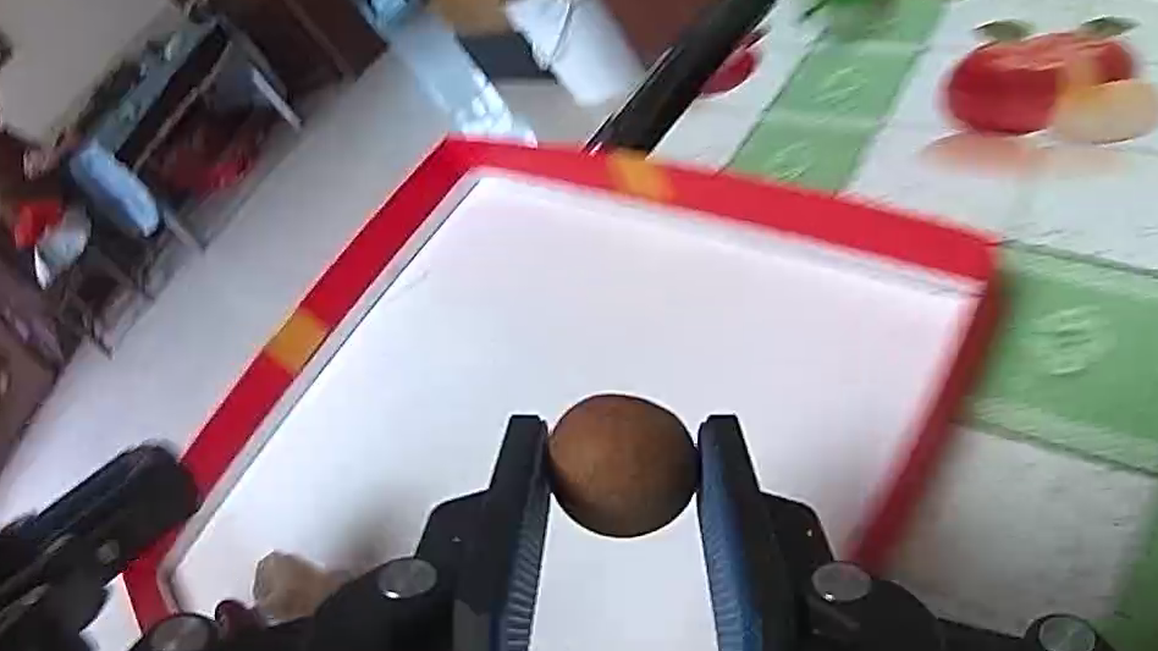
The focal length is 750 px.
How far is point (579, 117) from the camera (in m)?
2.037
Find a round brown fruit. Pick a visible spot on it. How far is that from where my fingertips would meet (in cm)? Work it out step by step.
Where the fingertips would meet: pixel (623, 459), depth ~ 12.9 cm
Round brown fruit: pixel (622, 452), depth ~ 10.8 cm
Forward = object depth - fingertip depth = 10.8 - 12.9 = -2.1 cm
Right of the fingertips ~ 0.0 cm
Down from the fingertips ~ -0.7 cm
Distance = sqrt(forward**2 + right**2 + down**2) = sqrt((-2.1)**2 + 0.0**2 + (-0.7)**2) = 2.2 cm
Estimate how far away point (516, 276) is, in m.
0.302
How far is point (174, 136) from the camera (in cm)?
364.8
